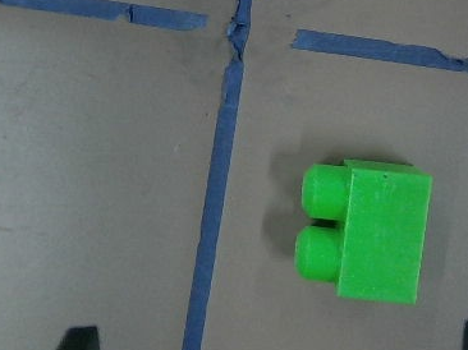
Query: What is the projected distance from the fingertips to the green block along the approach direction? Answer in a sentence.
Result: The green block is 11.9 cm ahead.
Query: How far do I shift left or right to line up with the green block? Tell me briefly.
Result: Probably 5.1 cm right.
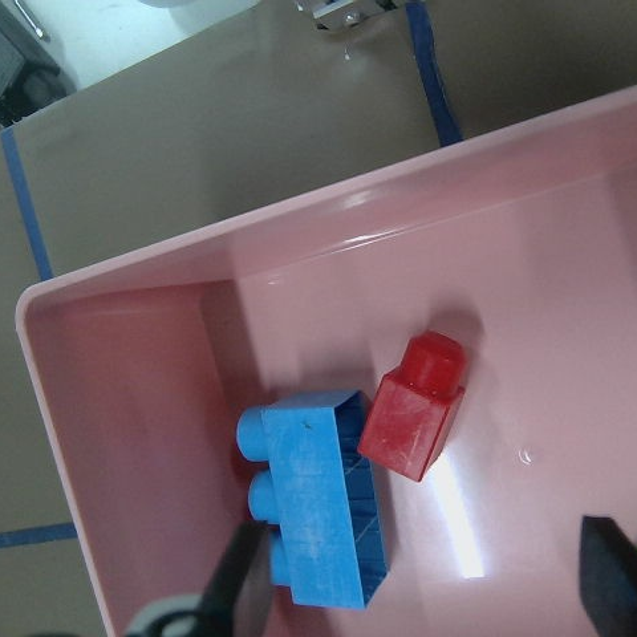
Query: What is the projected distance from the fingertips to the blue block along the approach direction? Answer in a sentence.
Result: The blue block is 12.3 cm ahead.
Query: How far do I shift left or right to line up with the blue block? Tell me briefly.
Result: Probably 4.1 cm left.
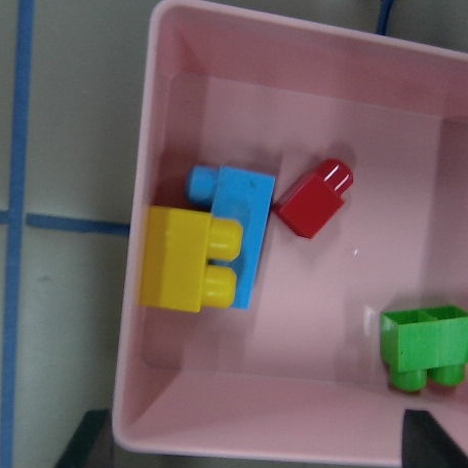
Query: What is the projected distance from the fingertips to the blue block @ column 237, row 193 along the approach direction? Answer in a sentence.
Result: The blue block @ column 237, row 193 is 17.8 cm ahead.
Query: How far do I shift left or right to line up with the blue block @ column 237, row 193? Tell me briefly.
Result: Probably 0.4 cm left.
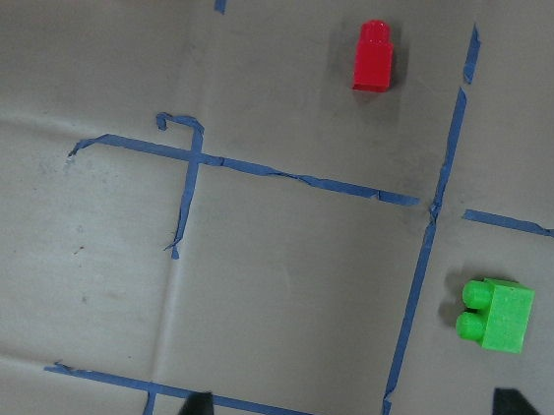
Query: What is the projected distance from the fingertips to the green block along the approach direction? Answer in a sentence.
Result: The green block is 26.2 cm ahead.
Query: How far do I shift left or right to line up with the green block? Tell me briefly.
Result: Probably 15.3 cm right.
